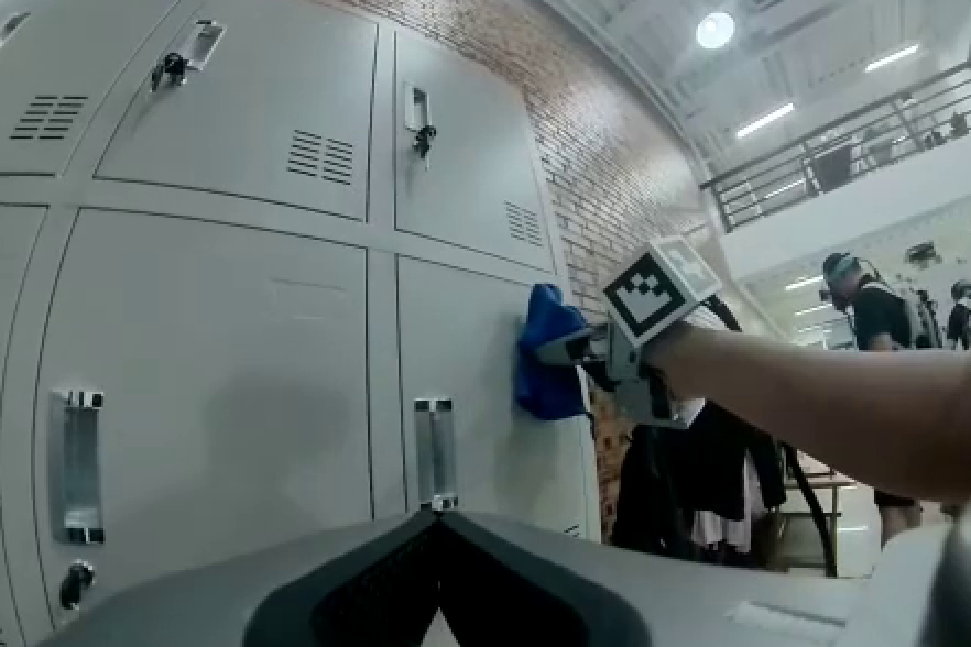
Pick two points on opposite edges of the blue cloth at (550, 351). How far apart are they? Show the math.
Actual span ≈ 15.4 cm
Endpoints: (550, 284), (550, 419)
Apparent span = 419 - 284 = 135 px
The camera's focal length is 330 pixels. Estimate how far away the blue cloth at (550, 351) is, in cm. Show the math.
Distance from the camera = focal length * actual span / apparent span = 330 * 15.4 / 135 = 37.6 cm
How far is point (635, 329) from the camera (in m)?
0.252
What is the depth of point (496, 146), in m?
0.475
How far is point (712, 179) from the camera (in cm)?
364.7
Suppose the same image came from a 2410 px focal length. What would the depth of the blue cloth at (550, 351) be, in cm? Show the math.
Distance from the camera = focal length * actual span / apparent span = 2410 * 15.4 / 135 = 274.9 cm
